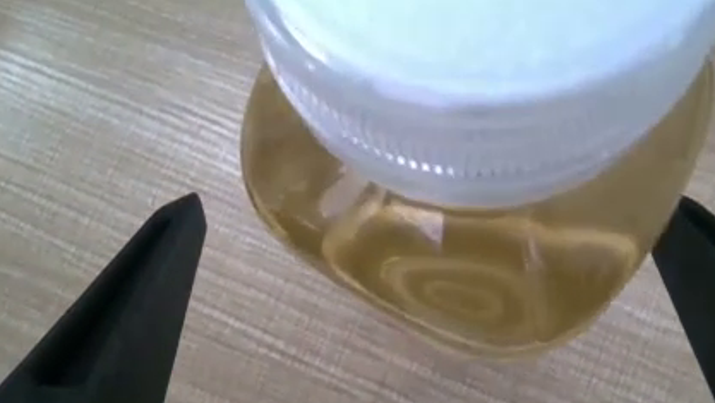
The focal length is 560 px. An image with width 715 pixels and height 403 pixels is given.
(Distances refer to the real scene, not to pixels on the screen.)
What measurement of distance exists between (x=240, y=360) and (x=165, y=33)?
0.15 meters

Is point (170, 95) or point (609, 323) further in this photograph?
point (170, 95)

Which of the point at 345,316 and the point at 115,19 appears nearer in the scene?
the point at 345,316

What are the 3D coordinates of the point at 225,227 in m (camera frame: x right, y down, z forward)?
(-0.053, 0.010, 0.227)

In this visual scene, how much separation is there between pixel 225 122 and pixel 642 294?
0.18 metres

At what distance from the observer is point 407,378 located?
0.20 meters

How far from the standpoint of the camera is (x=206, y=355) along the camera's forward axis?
213 mm

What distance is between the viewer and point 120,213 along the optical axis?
0.772 feet

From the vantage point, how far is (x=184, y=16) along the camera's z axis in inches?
10.19

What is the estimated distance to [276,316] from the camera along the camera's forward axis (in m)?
0.21

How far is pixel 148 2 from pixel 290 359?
0.17 metres

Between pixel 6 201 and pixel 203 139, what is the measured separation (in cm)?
9.1

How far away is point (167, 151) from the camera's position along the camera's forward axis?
24.0 cm

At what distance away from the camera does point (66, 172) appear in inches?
9.64

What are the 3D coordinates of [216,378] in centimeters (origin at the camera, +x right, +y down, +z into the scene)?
(-5.3, 6.7, 21.0)

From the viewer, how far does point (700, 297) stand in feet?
0.32

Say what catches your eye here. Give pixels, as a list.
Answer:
- bottle [480,275]

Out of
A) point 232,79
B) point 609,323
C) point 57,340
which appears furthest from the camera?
point 232,79
